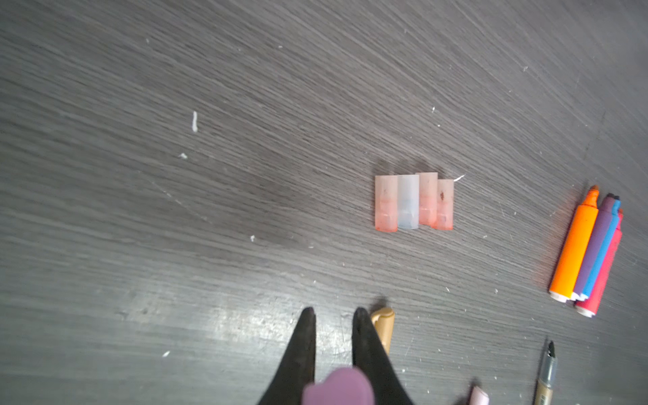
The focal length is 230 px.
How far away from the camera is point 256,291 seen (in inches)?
5.46

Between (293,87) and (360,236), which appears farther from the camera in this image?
(360,236)

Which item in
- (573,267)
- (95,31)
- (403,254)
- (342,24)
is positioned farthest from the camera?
(573,267)

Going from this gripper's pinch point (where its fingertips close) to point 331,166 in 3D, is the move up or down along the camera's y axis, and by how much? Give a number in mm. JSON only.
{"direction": "up", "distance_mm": 68}

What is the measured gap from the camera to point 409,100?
0.547 ft

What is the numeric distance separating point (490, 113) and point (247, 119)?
19.9 cm

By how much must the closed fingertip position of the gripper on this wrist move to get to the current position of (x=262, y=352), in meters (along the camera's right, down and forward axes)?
(-0.043, 0.043, 0.048)

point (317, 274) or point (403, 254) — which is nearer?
point (317, 274)

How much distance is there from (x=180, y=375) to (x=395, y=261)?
0.149m

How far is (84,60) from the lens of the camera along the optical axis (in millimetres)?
105

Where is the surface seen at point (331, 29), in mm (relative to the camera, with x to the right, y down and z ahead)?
(0, -97, 144)

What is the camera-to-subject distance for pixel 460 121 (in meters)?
0.185

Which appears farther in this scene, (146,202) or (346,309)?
(346,309)

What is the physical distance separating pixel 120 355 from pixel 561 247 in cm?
38.1

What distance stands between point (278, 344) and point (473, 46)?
0.255 meters

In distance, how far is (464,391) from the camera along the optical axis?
0.207 m

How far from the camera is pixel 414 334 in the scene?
183 mm

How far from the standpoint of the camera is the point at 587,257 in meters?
0.240

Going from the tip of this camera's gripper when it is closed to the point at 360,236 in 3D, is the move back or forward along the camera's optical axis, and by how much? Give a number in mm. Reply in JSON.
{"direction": "forward", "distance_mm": 66}

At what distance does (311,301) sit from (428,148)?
13.5 centimetres

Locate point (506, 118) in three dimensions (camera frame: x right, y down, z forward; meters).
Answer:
(0.156, -0.062, 0.203)

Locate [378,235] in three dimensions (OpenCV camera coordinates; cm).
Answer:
(3.4, 2.9, 16.6)

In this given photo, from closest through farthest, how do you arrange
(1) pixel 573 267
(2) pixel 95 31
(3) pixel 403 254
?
(2) pixel 95 31 < (3) pixel 403 254 < (1) pixel 573 267

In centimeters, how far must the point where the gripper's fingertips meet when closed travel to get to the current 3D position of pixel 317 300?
6.1

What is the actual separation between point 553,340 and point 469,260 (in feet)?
0.549

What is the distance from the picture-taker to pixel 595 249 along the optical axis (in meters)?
0.242

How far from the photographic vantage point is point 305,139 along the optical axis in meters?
0.143
